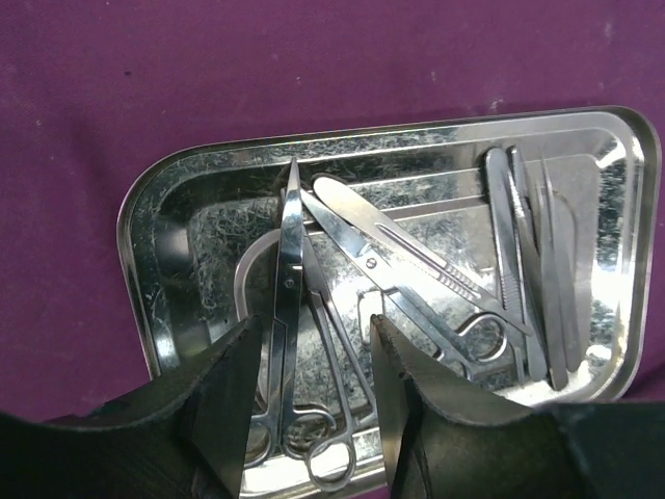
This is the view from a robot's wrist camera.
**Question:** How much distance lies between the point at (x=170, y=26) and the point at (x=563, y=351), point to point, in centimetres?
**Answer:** 23 centimetres

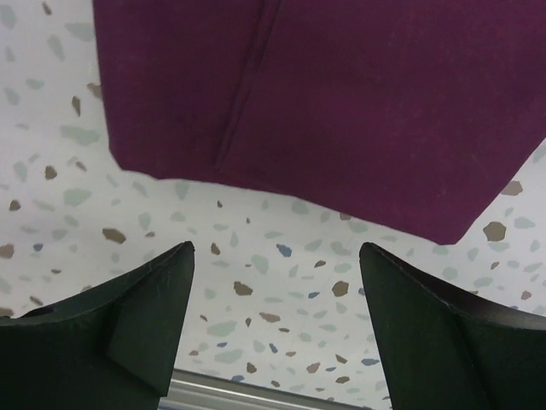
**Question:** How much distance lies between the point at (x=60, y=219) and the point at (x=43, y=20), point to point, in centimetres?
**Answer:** 14 centimetres

